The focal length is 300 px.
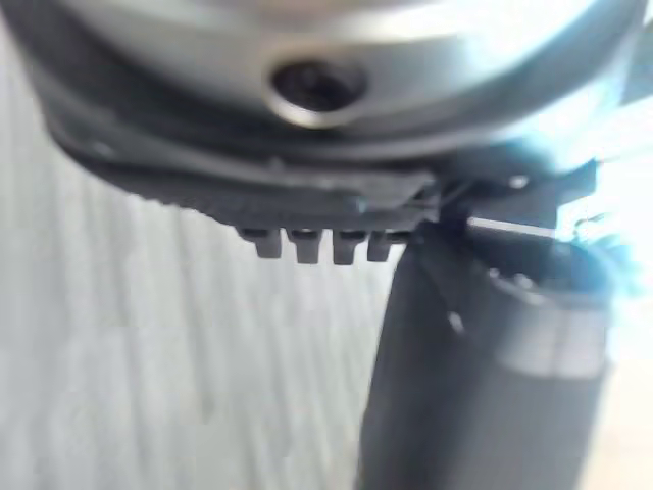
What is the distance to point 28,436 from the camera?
43.2 cm

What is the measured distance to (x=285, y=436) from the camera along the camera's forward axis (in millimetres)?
780

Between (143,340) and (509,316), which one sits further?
(143,340)

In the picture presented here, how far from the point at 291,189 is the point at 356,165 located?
0.045 feet

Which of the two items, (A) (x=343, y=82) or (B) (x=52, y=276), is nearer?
(A) (x=343, y=82)

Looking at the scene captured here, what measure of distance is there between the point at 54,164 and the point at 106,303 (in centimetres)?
24.0

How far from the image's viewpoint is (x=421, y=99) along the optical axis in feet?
0.151

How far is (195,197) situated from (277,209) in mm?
17

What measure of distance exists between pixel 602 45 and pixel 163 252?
2.232 feet

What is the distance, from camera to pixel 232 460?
0.671 m

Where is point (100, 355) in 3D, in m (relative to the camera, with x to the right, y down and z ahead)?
(-0.404, 0.156, 0.511)

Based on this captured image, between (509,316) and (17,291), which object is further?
(17,291)

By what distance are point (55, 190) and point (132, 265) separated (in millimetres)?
162

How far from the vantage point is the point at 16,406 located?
1.400ft

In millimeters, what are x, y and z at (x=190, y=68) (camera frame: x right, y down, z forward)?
(-22, -28, 43)

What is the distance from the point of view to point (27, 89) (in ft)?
1.501

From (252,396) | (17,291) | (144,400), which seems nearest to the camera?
(17,291)

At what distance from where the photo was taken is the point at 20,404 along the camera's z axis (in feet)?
1.412

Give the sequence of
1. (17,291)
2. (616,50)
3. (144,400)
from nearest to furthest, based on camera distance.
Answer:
(616,50), (17,291), (144,400)

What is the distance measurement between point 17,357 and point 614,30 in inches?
26.20

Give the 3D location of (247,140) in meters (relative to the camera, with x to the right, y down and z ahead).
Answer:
(-0.015, -0.020, 0.050)

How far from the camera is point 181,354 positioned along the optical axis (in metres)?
0.609

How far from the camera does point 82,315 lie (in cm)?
49.6
